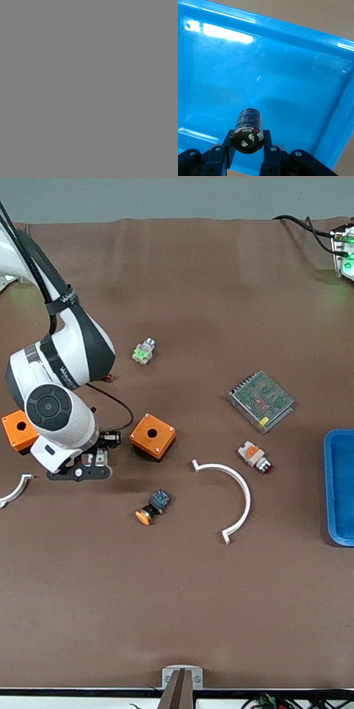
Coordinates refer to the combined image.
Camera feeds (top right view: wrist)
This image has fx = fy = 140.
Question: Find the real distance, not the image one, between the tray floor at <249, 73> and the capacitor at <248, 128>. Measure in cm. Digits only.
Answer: 12.1

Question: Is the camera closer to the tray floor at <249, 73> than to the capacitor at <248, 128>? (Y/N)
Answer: N.

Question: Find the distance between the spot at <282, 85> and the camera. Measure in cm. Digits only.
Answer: 24.0

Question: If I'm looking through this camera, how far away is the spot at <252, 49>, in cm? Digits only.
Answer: 22.5

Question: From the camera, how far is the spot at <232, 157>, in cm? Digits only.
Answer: 13.6

